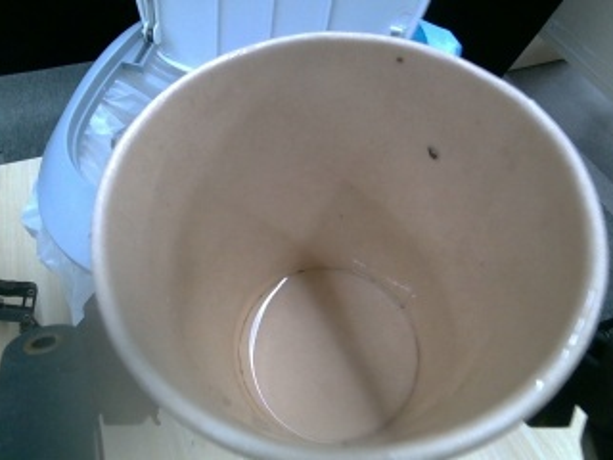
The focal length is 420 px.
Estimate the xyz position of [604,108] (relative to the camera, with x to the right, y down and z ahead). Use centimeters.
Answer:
(118.9, -48.8, 173.1)

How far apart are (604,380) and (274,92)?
8.2 centimetres

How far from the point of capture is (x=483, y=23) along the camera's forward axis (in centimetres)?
105.2

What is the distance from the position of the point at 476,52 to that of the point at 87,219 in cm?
119.0

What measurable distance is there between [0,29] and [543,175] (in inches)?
57.11

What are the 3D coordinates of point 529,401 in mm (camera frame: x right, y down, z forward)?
(29, 22, 56)

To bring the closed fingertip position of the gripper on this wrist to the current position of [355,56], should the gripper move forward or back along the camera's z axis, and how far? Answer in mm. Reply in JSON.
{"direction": "back", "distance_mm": 20}

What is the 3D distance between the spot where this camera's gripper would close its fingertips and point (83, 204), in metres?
0.123

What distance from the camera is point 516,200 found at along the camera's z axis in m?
0.087

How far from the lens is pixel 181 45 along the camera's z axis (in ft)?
0.839

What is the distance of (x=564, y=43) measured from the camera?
4.865 feet

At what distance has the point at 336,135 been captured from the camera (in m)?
0.115

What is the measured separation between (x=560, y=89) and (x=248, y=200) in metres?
2.031

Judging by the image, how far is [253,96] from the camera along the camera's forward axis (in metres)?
0.095

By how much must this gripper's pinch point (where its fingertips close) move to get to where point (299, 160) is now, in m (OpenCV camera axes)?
(-0.004, -0.027, 0.008)

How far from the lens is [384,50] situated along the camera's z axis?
9.1cm

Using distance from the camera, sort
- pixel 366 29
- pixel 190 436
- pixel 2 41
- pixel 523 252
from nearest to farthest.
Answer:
pixel 523 252 < pixel 366 29 < pixel 190 436 < pixel 2 41

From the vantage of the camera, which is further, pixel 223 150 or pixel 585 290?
pixel 223 150

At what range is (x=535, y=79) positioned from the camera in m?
1.778

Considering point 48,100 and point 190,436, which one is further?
point 48,100

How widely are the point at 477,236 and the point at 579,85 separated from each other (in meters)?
2.102

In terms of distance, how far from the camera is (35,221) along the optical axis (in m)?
0.197

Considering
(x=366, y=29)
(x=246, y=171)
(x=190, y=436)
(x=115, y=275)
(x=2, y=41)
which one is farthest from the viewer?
(x=2, y=41)

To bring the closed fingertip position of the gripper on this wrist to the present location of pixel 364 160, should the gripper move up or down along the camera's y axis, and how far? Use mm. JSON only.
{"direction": "up", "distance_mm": 26}

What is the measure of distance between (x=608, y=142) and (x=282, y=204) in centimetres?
189.9

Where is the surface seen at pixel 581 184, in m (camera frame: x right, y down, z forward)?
(0.046, -0.007, 0.072)

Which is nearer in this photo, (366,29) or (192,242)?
(192,242)
